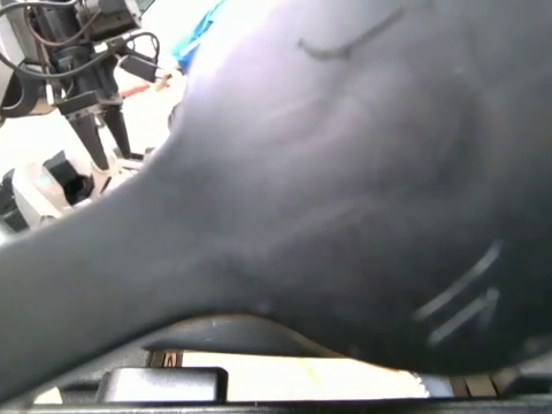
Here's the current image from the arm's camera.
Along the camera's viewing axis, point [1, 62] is 16.9 inches out.
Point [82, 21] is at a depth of 17.1 inches.
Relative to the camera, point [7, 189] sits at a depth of 60.1 inches.
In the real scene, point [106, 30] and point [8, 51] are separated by 4.5 inches, point to point.
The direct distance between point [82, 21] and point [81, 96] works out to 3.4 inches.
